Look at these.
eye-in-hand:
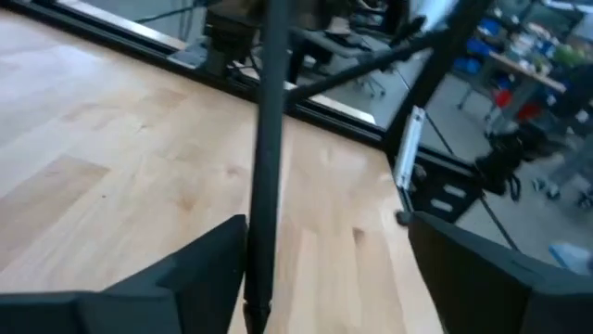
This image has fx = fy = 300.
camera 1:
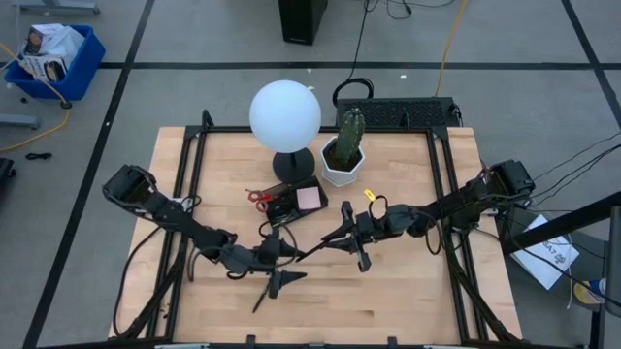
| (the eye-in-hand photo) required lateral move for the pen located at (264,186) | left |
